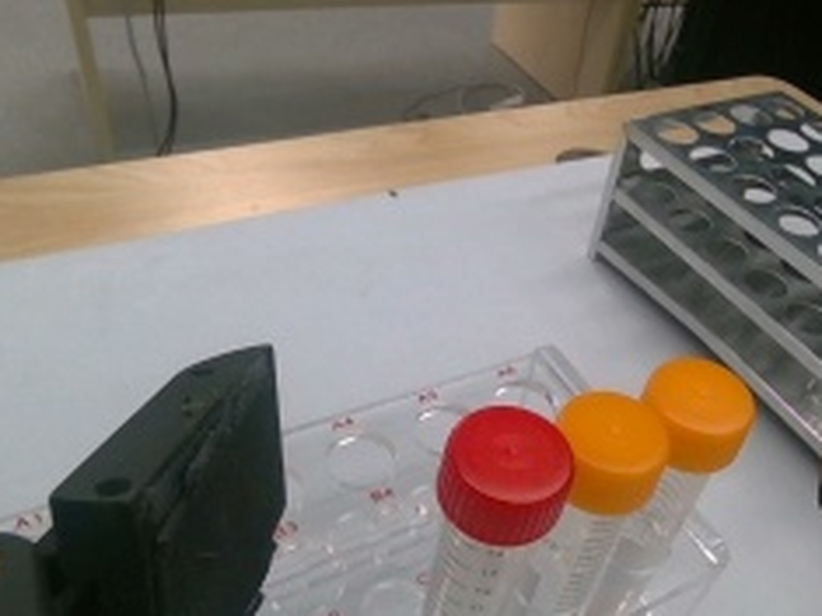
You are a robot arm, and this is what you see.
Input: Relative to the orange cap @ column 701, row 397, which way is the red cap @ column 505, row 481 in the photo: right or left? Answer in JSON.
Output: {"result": "left"}
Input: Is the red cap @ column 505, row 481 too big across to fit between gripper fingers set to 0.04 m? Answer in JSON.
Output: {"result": false}
